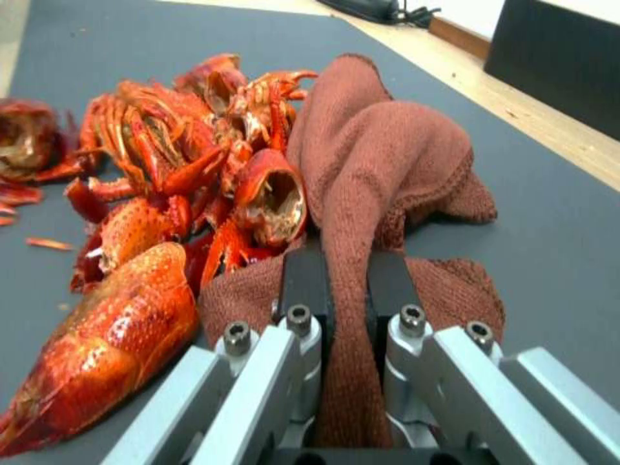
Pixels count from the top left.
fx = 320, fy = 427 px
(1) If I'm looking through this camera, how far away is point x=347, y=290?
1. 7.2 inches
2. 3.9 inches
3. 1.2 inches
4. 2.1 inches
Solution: 2
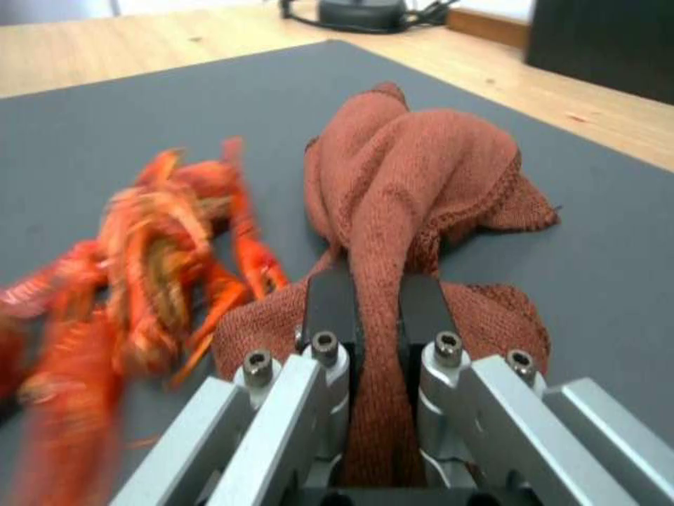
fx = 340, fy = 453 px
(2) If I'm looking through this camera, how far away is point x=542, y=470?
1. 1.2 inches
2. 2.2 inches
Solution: 2
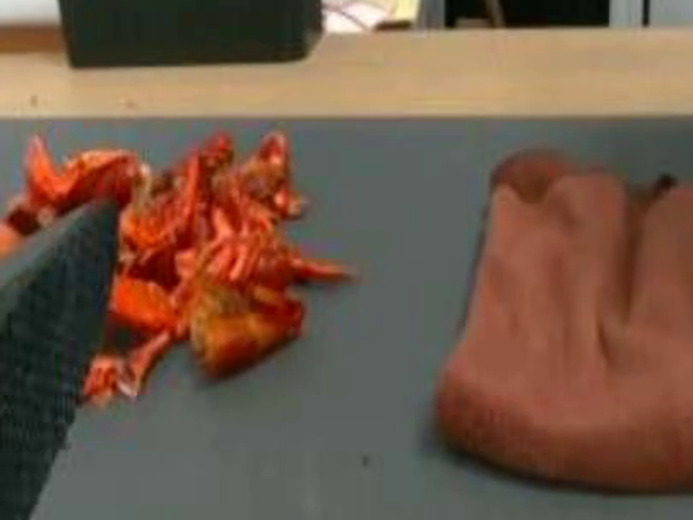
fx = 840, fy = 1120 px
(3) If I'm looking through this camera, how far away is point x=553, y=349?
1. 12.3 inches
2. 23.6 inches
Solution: 1
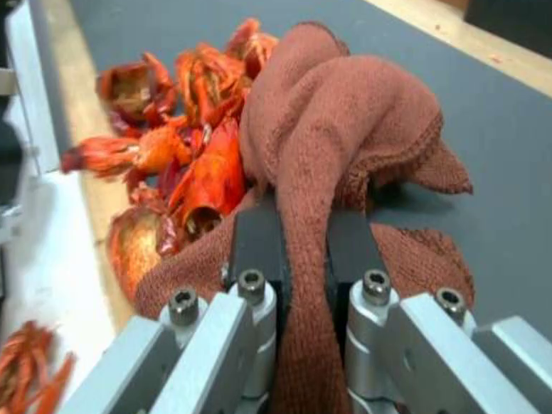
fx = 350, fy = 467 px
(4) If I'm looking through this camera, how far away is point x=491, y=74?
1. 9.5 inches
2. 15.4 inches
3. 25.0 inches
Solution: 2
